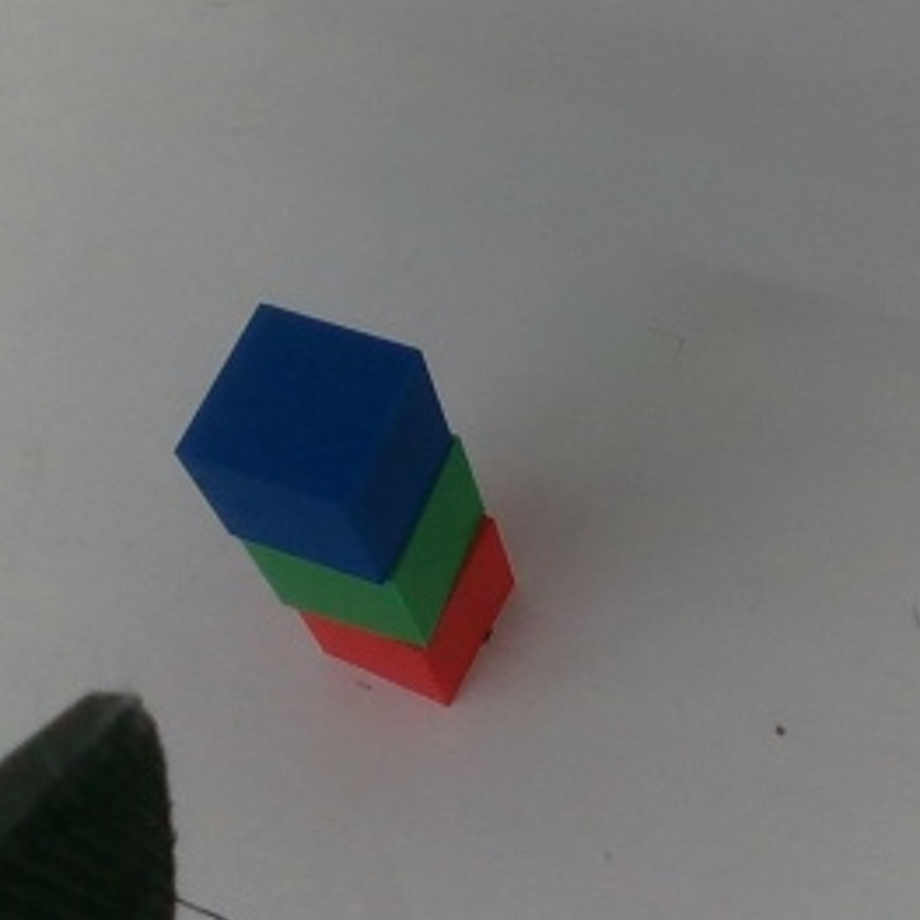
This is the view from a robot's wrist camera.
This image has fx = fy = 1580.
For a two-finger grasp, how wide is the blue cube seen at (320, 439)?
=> 6.5 cm
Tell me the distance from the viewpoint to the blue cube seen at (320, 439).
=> 40.9 cm
